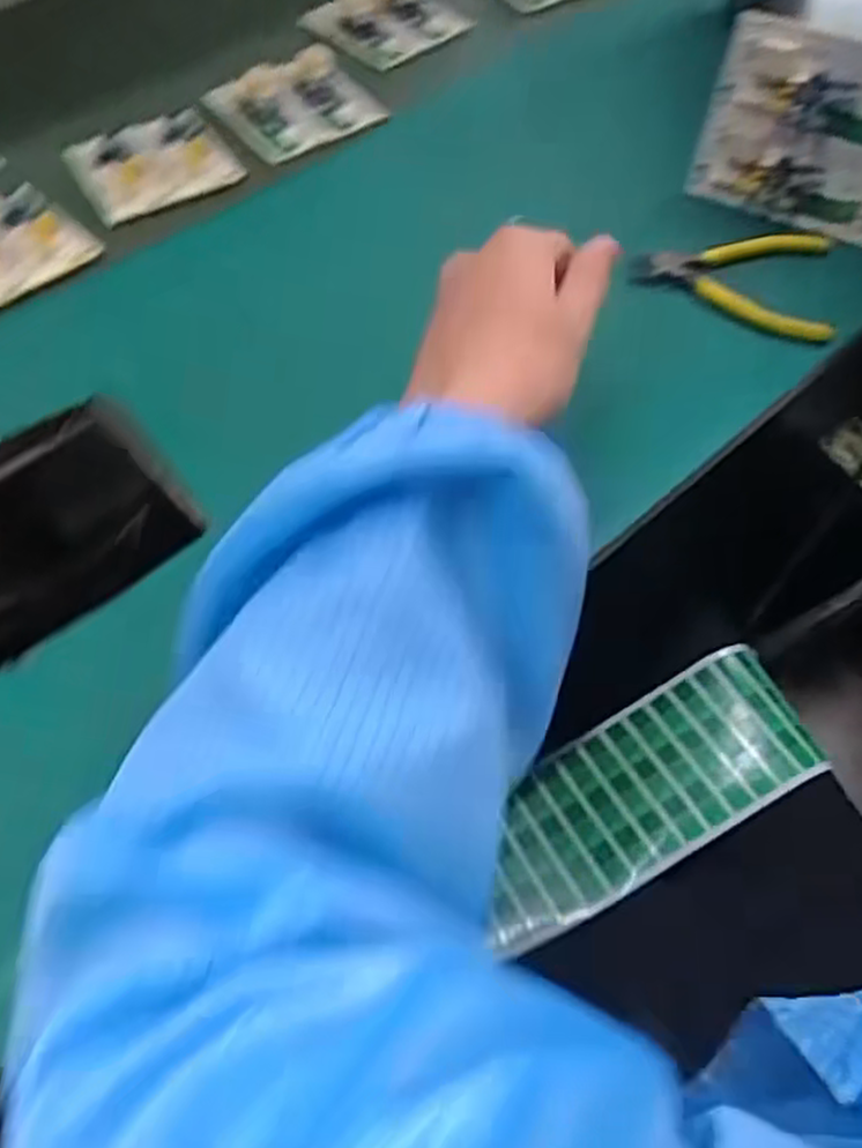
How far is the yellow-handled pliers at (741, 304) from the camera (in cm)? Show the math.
Edge pixels: (640, 255), (825, 255)
Actual size parallel to the image plane ≈ 11.3 cm
Size in pixels = 825 − 640 = 185 px
Focal length ≈ 860 px
Distance from the camera = focal length × actual size / size in pixels = 860 × 11.3 / 185 = 52.5 cm
